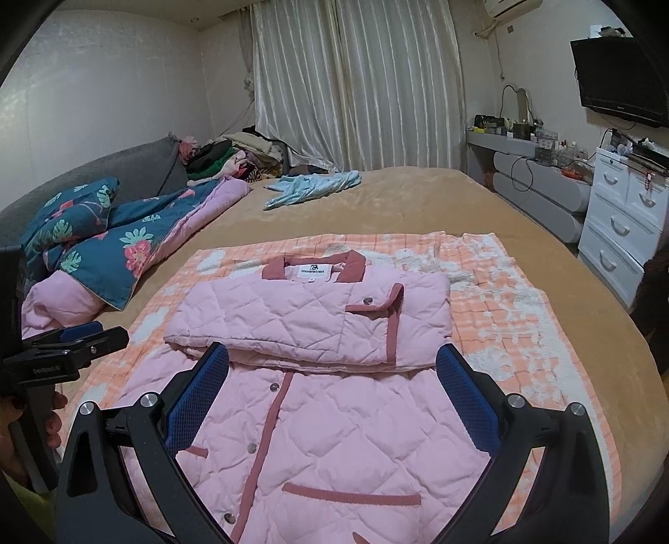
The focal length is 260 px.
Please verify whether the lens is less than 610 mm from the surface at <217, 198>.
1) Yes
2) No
2)
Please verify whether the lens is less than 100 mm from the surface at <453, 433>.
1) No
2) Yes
1)
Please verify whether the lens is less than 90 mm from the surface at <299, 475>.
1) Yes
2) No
2)
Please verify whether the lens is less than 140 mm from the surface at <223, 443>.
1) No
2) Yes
1)
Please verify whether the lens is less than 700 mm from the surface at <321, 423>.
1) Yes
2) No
1)
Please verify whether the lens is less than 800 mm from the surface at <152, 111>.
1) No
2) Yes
1)
